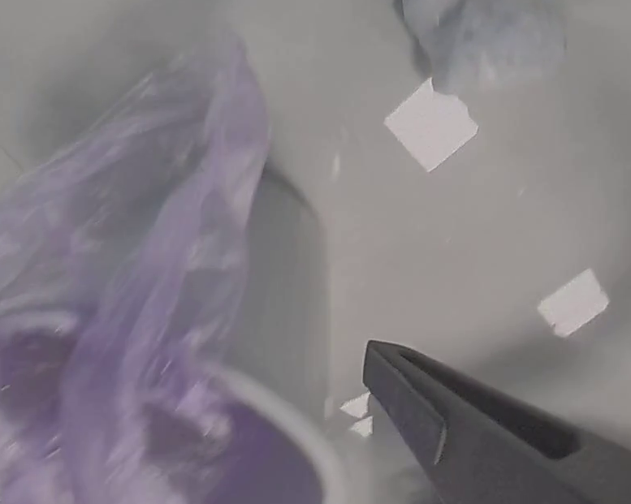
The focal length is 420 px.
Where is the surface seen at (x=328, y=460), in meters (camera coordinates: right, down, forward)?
(0.010, 0.098, 0.201)

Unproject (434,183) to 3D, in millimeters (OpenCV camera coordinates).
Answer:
(102, -55, 365)

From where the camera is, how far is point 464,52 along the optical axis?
10.57 inches

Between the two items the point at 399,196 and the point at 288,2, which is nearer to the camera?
the point at 288,2

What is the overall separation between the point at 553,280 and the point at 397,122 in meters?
0.220

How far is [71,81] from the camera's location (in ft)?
1.068

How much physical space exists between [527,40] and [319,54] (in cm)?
15.5

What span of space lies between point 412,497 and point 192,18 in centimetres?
71.5

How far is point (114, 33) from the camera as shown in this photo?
11.78 inches

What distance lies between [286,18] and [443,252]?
0.808 ft

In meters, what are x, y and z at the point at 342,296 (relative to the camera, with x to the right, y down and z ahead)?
(0.027, 0.044, 0.441)

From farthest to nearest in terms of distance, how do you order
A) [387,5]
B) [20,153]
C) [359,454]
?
[359,454]
[20,153]
[387,5]

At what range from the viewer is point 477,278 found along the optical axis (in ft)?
1.359

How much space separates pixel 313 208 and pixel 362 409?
0.928ft

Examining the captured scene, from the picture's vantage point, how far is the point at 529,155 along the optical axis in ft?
1.125

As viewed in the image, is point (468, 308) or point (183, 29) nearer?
point (183, 29)

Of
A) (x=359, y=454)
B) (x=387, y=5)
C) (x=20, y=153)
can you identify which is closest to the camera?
(x=387, y=5)

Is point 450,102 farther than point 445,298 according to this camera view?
No

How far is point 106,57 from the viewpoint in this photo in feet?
1.021

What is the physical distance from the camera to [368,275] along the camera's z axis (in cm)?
42.4

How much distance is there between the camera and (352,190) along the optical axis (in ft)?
1.253

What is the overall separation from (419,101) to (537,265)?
194 millimetres

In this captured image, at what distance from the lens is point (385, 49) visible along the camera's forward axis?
0.311 m
